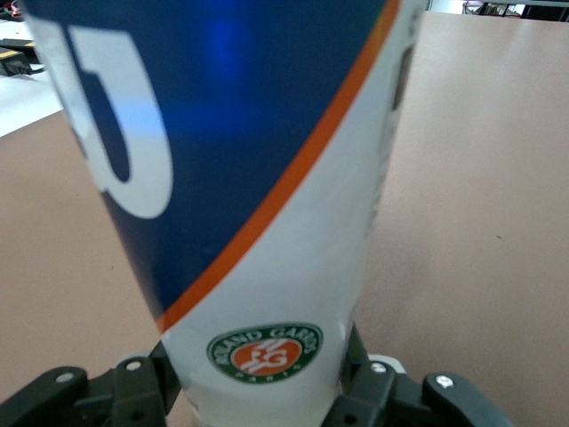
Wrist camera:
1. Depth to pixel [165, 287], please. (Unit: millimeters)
72 mm, roughly.
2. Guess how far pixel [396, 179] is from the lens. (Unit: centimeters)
It's 36.2 cm away.
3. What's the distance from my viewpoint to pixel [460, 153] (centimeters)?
Looks like 40.2 cm.
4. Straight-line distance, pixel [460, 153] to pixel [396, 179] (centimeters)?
I'd say 10.4 cm.
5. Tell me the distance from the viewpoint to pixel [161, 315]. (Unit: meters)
It's roughly 0.082 m from the lens.
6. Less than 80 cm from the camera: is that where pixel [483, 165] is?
yes
